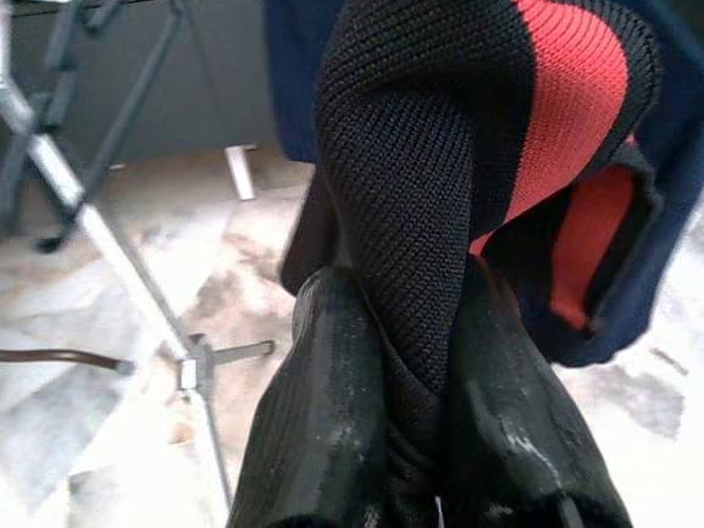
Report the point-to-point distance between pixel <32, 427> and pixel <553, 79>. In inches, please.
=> 41.4 in.
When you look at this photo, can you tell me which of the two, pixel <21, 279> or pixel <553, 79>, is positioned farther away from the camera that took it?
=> Pixel <21, 279>.
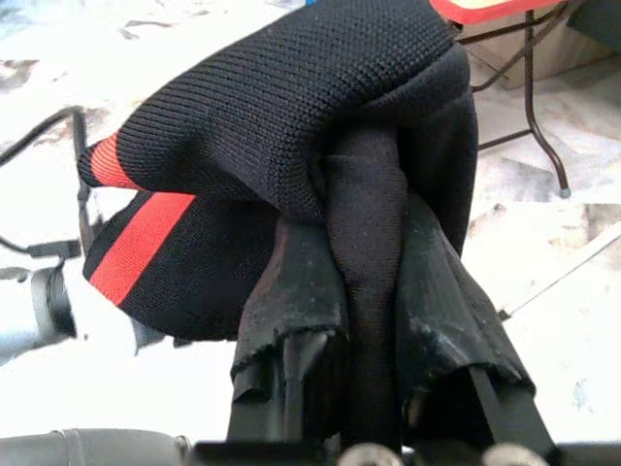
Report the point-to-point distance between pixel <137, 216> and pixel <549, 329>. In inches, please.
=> 40.0 in.
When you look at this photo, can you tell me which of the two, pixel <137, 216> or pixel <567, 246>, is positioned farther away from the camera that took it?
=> Pixel <567, 246>.
